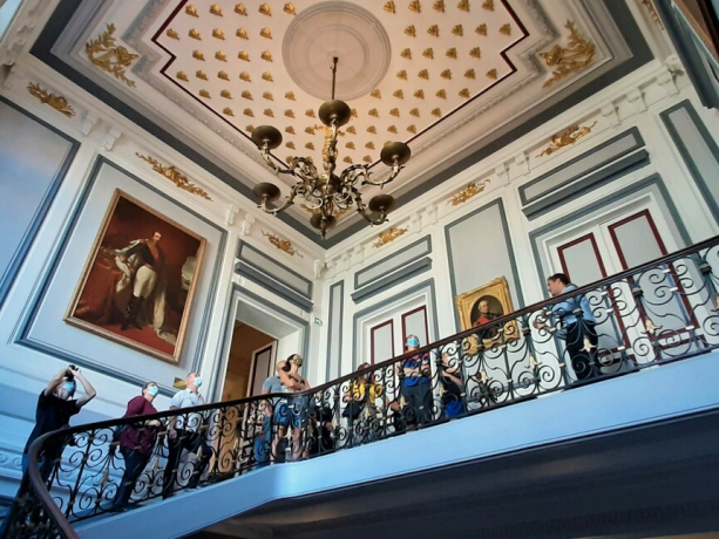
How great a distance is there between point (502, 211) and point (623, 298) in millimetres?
2228

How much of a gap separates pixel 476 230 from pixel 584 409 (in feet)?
14.1

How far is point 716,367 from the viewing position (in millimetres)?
3175

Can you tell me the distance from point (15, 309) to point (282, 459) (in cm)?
319

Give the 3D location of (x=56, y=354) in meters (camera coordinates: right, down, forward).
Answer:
(-3.11, 0.87, 5.76)

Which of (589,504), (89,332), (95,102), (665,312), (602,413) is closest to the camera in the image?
(602,413)

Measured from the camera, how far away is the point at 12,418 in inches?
203

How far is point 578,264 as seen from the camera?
6237mm

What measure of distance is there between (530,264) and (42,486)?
530cm

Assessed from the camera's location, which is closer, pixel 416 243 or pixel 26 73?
pixel 26 73

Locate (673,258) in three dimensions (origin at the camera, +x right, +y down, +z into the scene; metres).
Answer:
(2.04, -0.07, 3.76)

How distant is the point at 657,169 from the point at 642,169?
0.18 meters

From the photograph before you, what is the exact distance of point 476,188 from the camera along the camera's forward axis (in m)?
7.97

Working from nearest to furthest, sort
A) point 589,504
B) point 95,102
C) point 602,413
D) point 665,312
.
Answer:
point 602,413 → point 589,504 → point 665,312 → point 95,102

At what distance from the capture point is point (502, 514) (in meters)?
4.44

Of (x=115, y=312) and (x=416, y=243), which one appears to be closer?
(x=115, y=312)

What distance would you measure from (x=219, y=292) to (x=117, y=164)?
2.13 meters

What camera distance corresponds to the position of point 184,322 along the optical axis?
7.06 metres

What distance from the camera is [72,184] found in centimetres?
669

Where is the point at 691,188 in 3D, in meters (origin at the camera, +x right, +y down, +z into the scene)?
(3.31, -0.82, 5.78)

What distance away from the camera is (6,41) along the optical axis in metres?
5.94

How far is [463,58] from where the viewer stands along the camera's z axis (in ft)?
22.4
